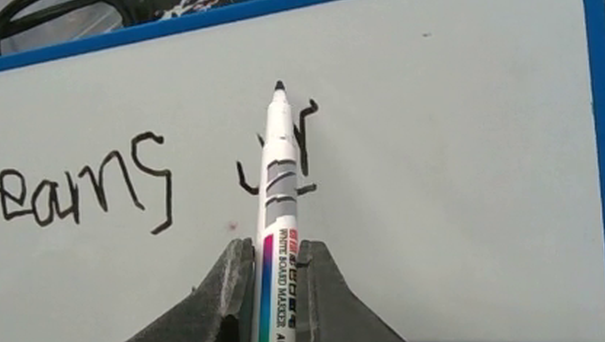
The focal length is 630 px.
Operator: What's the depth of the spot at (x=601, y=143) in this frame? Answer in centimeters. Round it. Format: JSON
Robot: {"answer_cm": 20}
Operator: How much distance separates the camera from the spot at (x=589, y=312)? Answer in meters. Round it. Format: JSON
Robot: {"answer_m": 0.21}
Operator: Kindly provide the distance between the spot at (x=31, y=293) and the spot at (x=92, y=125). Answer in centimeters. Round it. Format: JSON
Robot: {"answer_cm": 8}
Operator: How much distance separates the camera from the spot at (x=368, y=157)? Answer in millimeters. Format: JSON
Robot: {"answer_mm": 218}
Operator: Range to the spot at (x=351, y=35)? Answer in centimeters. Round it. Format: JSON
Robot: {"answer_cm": 21}
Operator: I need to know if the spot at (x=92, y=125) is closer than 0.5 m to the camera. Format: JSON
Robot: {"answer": true}
